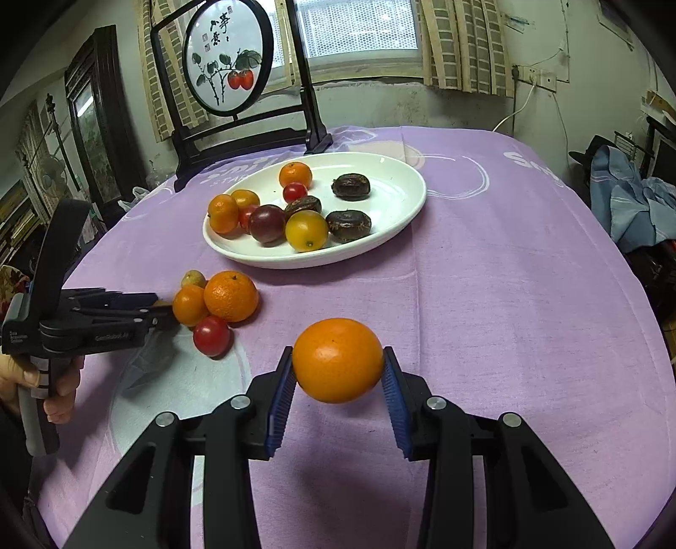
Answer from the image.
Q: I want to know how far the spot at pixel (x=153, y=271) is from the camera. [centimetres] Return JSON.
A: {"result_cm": 27.5}
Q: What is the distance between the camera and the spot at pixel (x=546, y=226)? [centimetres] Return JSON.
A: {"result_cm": 21.9}
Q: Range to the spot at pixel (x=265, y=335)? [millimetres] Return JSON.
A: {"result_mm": 189}
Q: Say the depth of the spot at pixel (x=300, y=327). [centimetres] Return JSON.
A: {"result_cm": 19.0}
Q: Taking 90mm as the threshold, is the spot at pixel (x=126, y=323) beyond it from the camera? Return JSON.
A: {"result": true}
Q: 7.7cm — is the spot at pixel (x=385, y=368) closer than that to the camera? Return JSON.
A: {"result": false}
